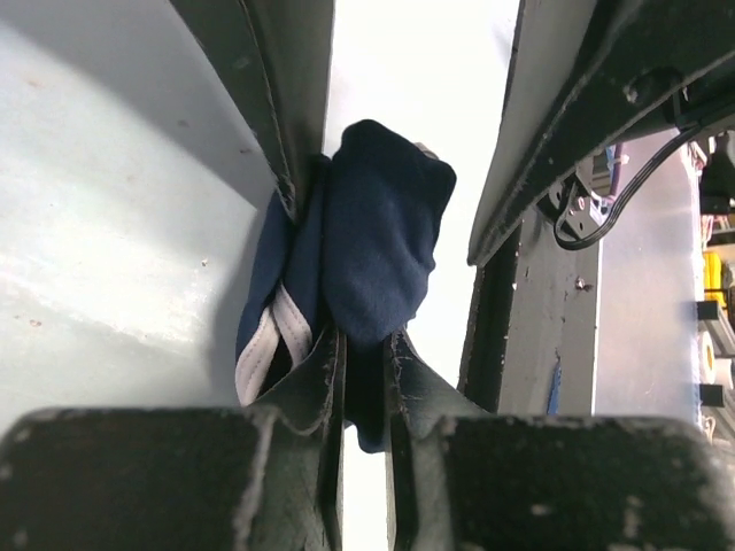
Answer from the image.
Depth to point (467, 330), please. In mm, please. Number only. 251
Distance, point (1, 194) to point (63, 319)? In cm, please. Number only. 3.1
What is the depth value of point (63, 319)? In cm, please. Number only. 10.5
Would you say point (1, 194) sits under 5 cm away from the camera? No
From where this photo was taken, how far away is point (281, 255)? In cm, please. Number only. 13.1
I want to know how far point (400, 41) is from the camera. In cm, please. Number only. 21.0
